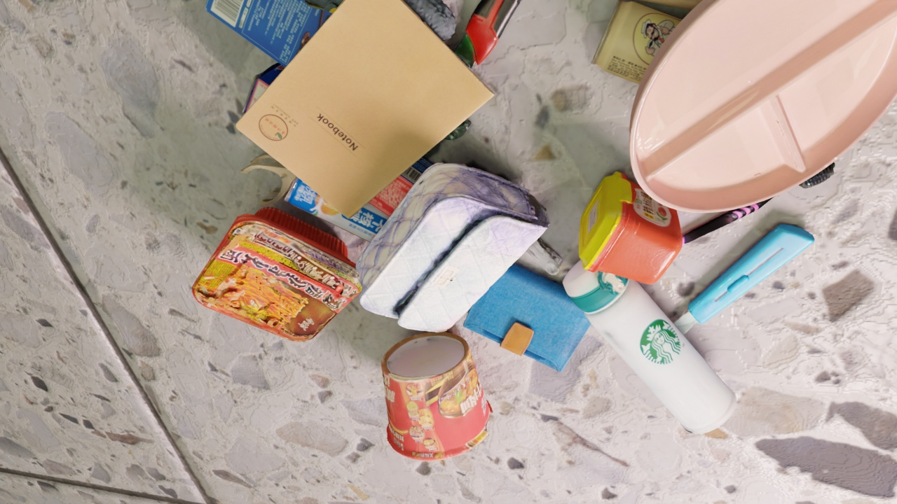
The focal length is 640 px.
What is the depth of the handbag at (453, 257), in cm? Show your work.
Edges: (510, 181), (399, 326)
Physical size across the line of sight: about 18.9 cm
Apparent size = sqrt((510 - 399)^2 + (326 - 181)^2) = 183 px
Distance = focal length * physical size / apparent size = 640 * 18.9 / 183 = 66.1 cm
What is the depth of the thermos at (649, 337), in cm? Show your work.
Edges: (579, 263), (722, 425)
Physical size across the line of sight: about 22.8 cm
Apparent size = sqrt((722 - 579)^2 + (425 - 263)^2) = 216 px
Distance = focal length * physical size / apparent size = 640 * 22.8 / 216 = 67.6 cm
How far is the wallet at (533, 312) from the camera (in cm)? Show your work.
Edges: (482, 296), (580, 342)
Physical size across the line of sight: about 12.4 cm
Apparent size = sqrt((580 - 482)^2 + (342 - 296)^2) = 108 px
Distance = focal length * physical size / apparent size = 640 * 12.4 / 108 = 73.5 cm
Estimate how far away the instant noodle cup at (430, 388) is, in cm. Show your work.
Edges: (436, 332), (436, 460)
Physical size across the line of sight: about 15.8 cm
Apparent size = 460 - 332 = 128 px
Distance = focal length * physical size / apparent size = 640 * 15.8 / 128 = 79.0 cm
